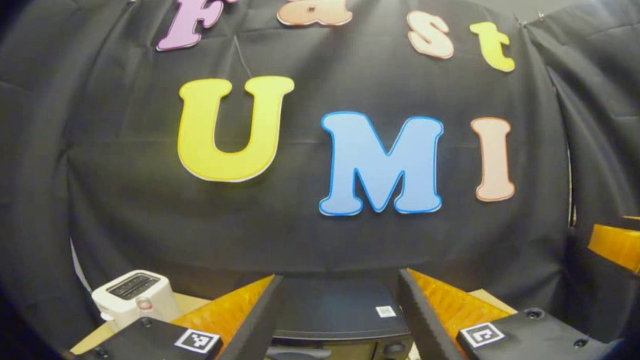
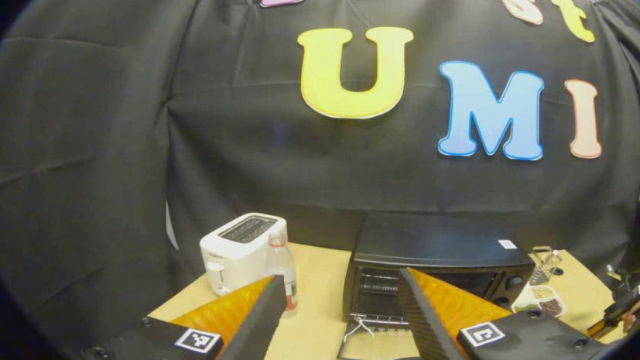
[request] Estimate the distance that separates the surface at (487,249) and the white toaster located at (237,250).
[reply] 499 millimeters
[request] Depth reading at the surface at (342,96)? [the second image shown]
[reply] 675 millimeters
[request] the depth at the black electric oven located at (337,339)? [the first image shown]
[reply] 319 millimeters
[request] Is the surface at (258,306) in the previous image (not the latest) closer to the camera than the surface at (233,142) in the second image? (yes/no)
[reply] yes
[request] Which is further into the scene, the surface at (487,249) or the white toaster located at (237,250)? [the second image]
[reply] the white toaster located at (237,250)
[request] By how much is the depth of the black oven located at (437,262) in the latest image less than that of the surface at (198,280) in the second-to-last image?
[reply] 306 millimeters
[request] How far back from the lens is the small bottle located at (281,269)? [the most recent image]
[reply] 439 millimeters
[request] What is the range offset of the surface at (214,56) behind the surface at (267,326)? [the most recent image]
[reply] 629 millimeters
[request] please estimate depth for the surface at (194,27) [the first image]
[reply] 672 millimeters
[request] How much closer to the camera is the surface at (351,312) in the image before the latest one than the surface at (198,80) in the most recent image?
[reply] 347 millimeters
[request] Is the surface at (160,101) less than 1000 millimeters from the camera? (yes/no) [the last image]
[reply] yes
